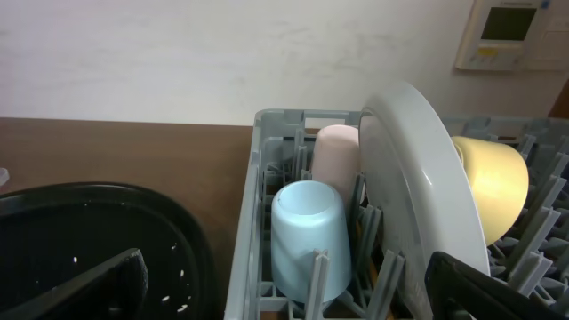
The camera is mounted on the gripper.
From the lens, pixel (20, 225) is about 34 cm away.
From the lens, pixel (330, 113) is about 43 cm away.
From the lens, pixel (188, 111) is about 61 cm away.
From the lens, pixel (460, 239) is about 13 cm away.
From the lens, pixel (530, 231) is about 29 cm away.
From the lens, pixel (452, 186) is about 14 cm away.
